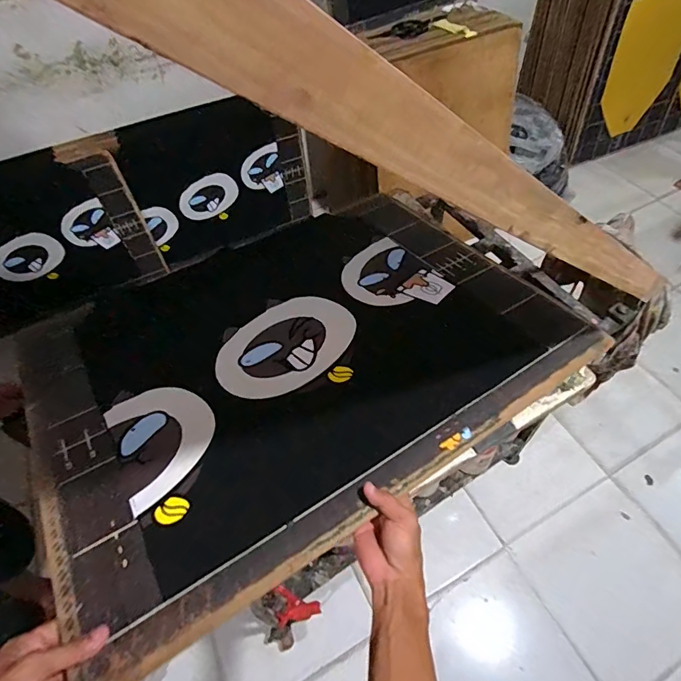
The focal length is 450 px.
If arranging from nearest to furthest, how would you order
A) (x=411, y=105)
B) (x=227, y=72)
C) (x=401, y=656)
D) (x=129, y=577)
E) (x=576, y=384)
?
(x=227, y=72) → (x=411, y=105) → (x=401, y=656) → (x=129, y=577) → (x=576, y=384)

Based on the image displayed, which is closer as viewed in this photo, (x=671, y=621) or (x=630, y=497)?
(x=671, y=621)

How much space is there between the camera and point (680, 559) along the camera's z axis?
1.270m

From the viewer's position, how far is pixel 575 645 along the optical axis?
1.213 metres

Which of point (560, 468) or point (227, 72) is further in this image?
point (560, 468)

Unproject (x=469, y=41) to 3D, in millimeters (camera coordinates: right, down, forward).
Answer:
(425, -989, 1425)

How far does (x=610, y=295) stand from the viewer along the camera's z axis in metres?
1.014

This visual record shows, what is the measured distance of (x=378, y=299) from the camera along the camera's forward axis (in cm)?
79.2

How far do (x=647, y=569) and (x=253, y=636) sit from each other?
1.077 m

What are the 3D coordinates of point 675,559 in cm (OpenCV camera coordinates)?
(91.6, 59.4, 126.9)

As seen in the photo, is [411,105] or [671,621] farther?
[671,621]

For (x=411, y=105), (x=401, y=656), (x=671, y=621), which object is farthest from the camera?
(x=671, y=621)

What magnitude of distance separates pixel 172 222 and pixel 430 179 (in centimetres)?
183.7

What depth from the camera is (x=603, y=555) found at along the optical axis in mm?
1303

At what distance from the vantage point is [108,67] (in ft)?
4.829

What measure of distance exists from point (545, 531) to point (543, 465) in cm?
19.0

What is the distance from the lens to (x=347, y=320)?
0.745m

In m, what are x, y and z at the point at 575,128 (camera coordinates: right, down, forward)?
(1.196, -1.084, 2.224)

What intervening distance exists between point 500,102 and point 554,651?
1.735 meters

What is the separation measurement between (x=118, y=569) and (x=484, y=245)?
0.874 metres

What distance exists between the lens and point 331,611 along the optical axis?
4.028 feet

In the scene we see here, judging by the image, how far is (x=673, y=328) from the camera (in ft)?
5.552

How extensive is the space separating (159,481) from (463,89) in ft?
5.235
